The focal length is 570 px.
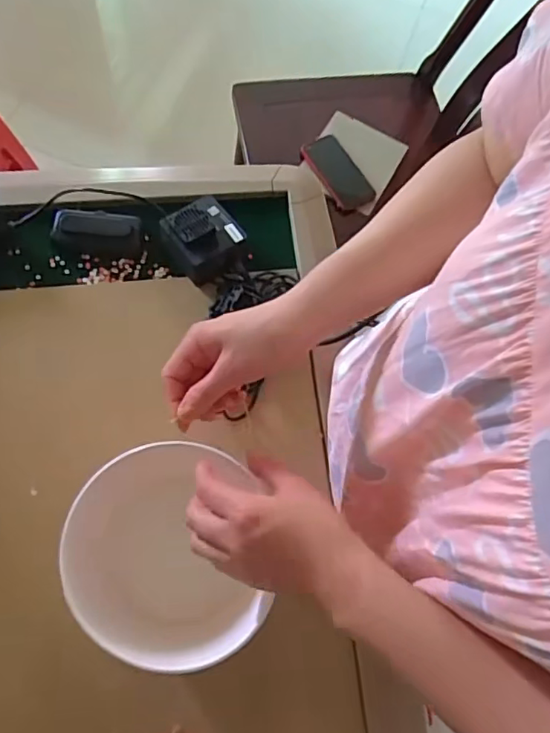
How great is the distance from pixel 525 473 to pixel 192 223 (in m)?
0.447

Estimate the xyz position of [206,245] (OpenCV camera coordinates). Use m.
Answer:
(-0.080, -0.142, 0.620)

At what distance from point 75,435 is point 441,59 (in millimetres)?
1038

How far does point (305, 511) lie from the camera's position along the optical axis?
15.38 inches

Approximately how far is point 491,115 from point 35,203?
1.740ft

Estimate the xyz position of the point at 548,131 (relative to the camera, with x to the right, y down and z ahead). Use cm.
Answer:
(13.7, -12.3, 28.8)

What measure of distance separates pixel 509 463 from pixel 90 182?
577 mm

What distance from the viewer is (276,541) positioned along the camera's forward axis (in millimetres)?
382

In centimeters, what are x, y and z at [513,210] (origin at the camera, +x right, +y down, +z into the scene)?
(12.3, -8.5, 30.0)

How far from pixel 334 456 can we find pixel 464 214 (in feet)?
0.881

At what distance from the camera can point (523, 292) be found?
282 millimetres

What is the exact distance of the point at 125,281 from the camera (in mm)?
639

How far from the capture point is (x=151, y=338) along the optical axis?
61.0 cm

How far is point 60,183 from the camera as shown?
2.186 feet

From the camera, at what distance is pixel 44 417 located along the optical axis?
1.894 feet

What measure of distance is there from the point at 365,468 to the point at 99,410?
0.300 metres

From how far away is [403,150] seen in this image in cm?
110.6

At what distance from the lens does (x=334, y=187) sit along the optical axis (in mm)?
1060
